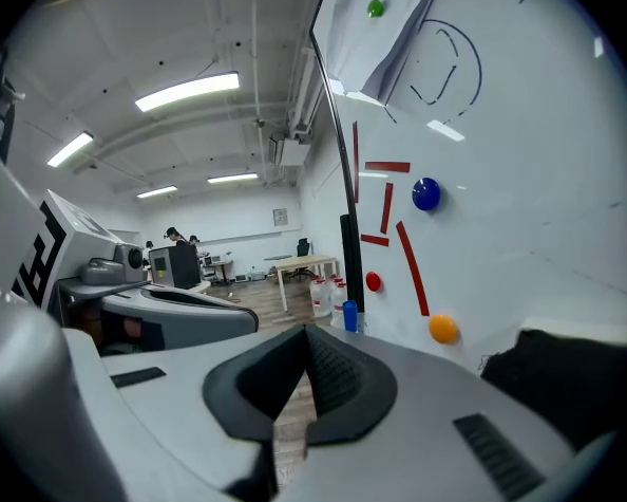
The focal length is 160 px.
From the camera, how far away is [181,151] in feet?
8.373

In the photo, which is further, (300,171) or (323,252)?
(300,171)

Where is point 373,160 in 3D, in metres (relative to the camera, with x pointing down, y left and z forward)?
(-0.121, -0.081, 0.189)

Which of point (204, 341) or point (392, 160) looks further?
point (392, 160)

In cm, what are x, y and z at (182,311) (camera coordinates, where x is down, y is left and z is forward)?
(3.7, 7.8, 7.5)

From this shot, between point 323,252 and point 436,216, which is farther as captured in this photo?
point 323,252

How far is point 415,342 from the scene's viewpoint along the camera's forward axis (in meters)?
0.156

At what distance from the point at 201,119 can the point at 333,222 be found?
304.5 centimetres

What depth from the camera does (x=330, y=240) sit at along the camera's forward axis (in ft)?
9.702

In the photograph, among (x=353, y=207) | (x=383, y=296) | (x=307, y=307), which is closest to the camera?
(x=383, y=296)

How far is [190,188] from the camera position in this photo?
388.9 centimetres

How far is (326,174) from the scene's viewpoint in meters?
2.678

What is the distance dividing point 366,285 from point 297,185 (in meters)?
5.218

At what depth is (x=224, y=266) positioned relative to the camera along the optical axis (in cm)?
472.3

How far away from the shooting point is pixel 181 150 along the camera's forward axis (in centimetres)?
252.7

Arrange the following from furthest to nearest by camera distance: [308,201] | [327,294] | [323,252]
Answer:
[308,201]
[323,252]
[327,294]

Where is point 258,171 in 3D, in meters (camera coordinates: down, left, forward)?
(-2.239, 1.552, 4.042)

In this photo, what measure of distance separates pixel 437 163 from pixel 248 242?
5169 mm

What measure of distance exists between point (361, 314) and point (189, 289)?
6.221 ft

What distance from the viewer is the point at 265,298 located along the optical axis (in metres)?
3.252

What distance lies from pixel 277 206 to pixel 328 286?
3.453m

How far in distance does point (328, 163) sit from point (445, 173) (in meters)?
2.790

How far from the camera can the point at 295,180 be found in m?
4.847
